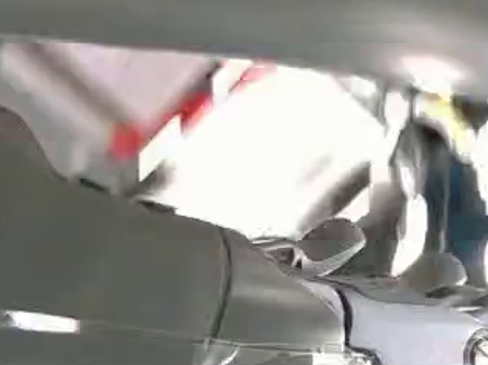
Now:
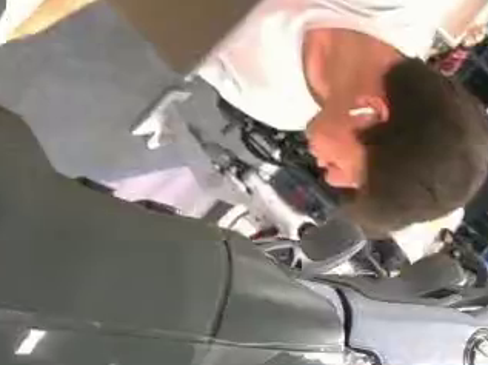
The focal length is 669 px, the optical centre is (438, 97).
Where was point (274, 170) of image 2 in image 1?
out of view
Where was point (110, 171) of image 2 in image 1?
out of view
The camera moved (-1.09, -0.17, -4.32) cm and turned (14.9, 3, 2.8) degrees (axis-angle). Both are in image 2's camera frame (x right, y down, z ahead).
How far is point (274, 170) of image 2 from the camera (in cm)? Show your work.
In image 1: out of view, so can't triangulate
Estimated depth: about 217.8 cm
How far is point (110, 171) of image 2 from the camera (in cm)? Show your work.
In image 1: out of view, so can't triangulate
Estimated depth: about 360.5 cm
